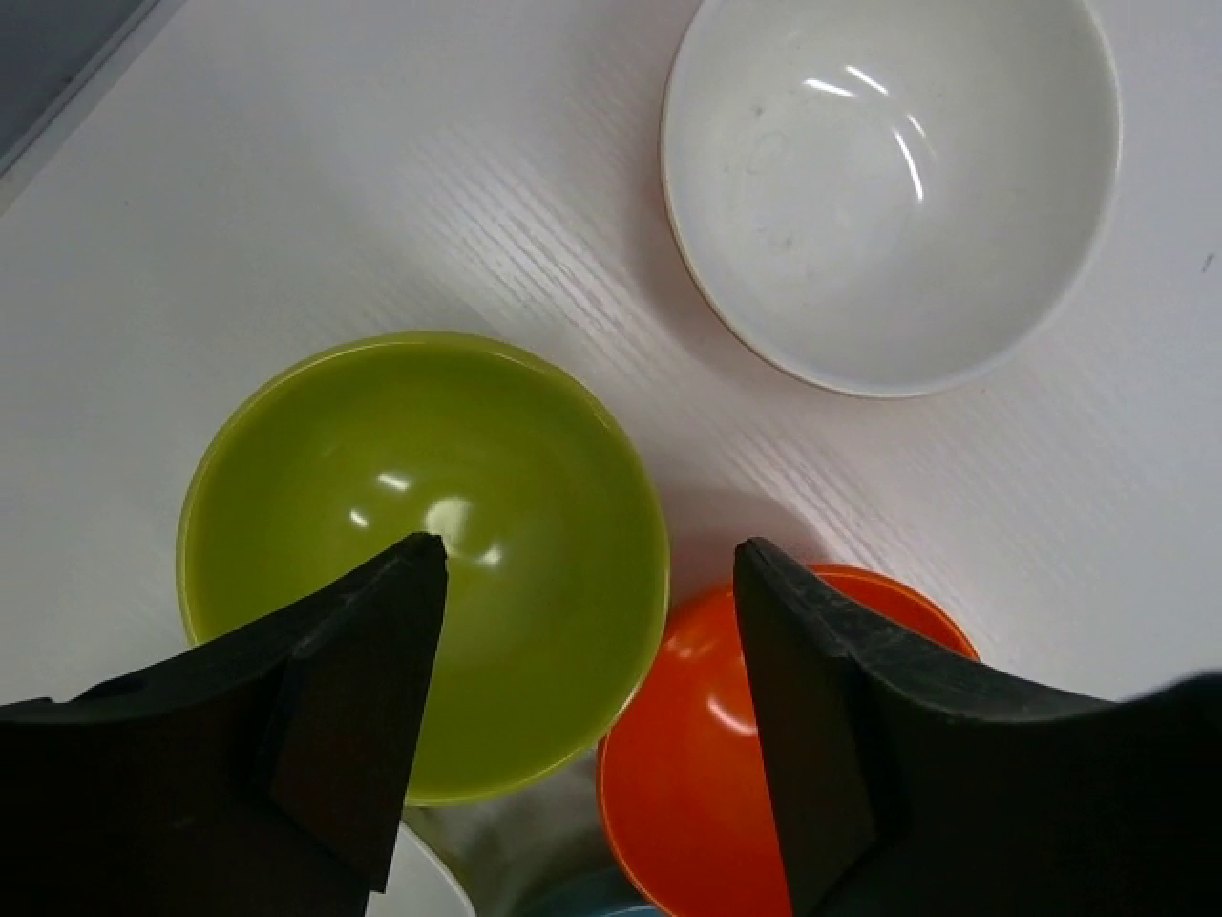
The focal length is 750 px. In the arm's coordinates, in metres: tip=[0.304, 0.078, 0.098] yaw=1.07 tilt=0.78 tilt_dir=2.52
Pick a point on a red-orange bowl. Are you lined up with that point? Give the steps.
Red-orange bowl: pixel (684, 807)
Where the gripper would land, going straight down: (574, 512)
Offset right in the image ≈ 0.033 m
Offset up in the image ≈ -0.094 m
Image right, in the arm's axes = (cos(yaw), sin(yaw)) = (cos(1.07), sin(1.07)) = (0.480, 0.877)
Image up, in the arm's axes = (-sin(yaw), cos(yaw)) = (-0.877, 0.480)
Move = offset right × image right + offset up × image up = 0.033 × (0.480, 0.877) + (-0.094) × (-0.877, 0.480) = (0.098, -0.016) m
New position = tip + move = (0.304, 0.078) + (0.098, -0.016) = (0.402, 0.062) m
Distance to move = √(0.098² + (-0.016)²) = 0.099 m
Lined up (within 0.02 m)? 0.099 ≥ 0.02, so no
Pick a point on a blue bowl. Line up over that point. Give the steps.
Blue bowl: pixel (600, 887)
Where the gripper would land, going straight down: (574, 512)
Offset right in the image ≈ 0.008 m
Offset up in the image ≈ -0.122 m
Image right, in the arm's axes = (cos(yaw), sin(yaw)) = (cos(1.07), sin(1.07)) = (0.480, 0.877)
Image up, in the arm's axes = (-sin(yaw), cos(yaw)) = (-0.877, 0.480)
Move = offset right × image right + offset up × image up = 0.008 × (0.480, 0.877) + (-0.122) × (-0.877, 0.480) = (0.111, -0.052) m
New position = tip + move = (0.304, 0.078) + (0.111, -0.052) = (0.415, 0.026) m
Distance to move = √(0.111² + (-0.052)²) = 0.123 m
Lined up already (within 0.02 m)? 0.123 ≥ 0.02, so no
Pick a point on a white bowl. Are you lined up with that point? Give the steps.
White bowl: pixel (888, 170)
Where the gripper would land, going straight down: (574, 512)
Offset right in the image ≈ 0.097 m
Offset up in the image ≈ 0.095 m
Image right, in the arm's axes = (cos(yaw), sin(yaw)) = (cos(1.07), sin(1.07)) = (0.480, 0.877)
Image up, in the arm's axes = (-sin(yaw), cos(yaw)) = (-0.877, 0.480)
Move = offset right × image right + offset up × image up = 0.097 × (0.480, 0.877) + 0.095 × (-0.877, 0.480) = (-0.037, 0.131) m
New position = tip + move = (0.304, 0.078) + (-0.037, 0.131) = (0.267, 0.209) m
Distance to move = √((-0.037)² + 0.131²) = 0.136 m
Lined up (within 0.02 m)? 0.136 ≥ 0.02, so no
